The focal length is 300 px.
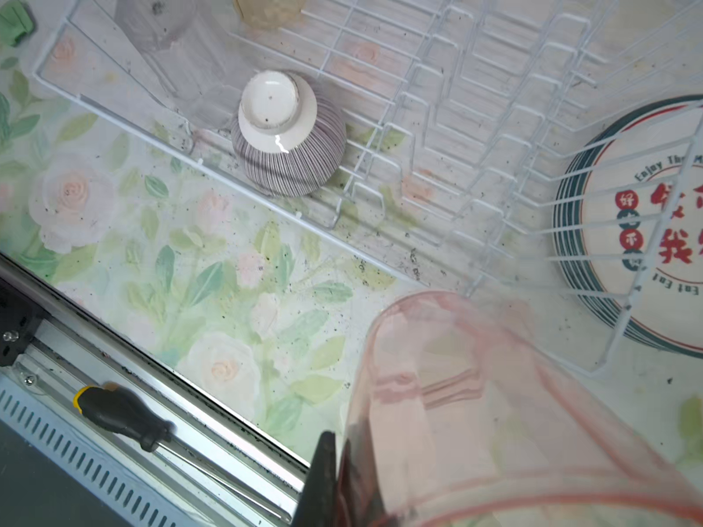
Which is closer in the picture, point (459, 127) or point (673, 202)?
point (673, 202)

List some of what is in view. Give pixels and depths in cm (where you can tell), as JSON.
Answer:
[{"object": "pink tumbler", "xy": [478, 411]}, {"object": "bench", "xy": [203, 273], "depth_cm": 31.6}]

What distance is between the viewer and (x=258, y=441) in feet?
0.94

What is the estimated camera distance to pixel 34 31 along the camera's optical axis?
38.0 cm

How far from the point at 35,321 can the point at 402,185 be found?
42.8cm

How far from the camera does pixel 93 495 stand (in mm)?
289

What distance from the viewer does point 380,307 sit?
297 millimetres

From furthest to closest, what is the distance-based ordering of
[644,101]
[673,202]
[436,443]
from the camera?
1. [644,101]
2. [673,202]
3. [436,443]

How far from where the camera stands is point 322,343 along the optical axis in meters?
0.30

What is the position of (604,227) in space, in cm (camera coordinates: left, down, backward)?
(-21.8, -2.8, -26.2)

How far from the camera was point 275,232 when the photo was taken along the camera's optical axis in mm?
317

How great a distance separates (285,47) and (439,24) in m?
0.17

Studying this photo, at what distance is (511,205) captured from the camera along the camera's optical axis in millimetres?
302

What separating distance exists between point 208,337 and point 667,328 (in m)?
0.41

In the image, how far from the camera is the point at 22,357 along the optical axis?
316mm

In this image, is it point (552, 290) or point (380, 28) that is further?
point (380, 28)

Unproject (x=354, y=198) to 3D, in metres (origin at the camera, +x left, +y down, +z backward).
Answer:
(-0.002, -0.063, -0.315)

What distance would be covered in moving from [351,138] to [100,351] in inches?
14.02
